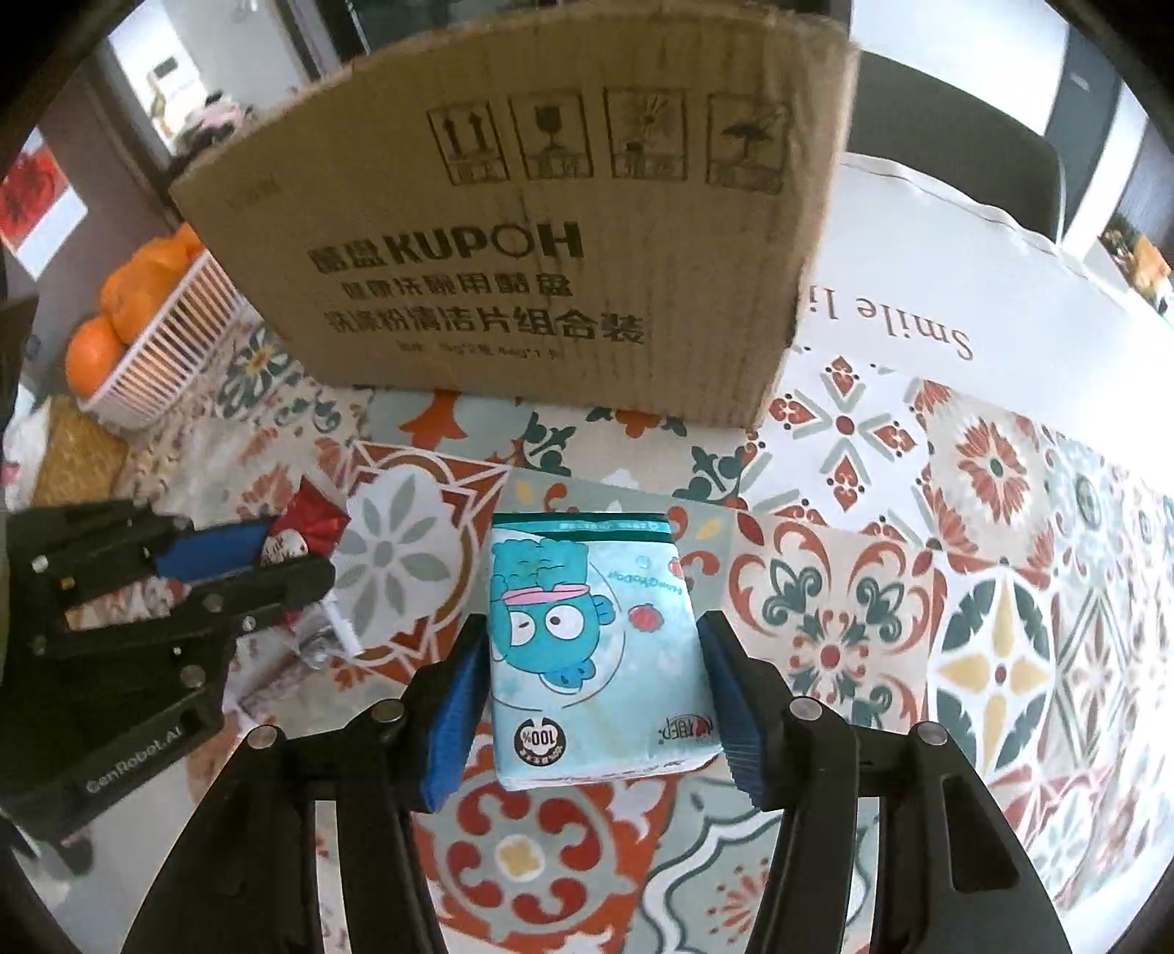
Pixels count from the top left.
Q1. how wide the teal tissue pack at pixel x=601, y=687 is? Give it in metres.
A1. 0.05 metres.

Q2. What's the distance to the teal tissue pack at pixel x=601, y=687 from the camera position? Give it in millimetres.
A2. 93 millimetres.

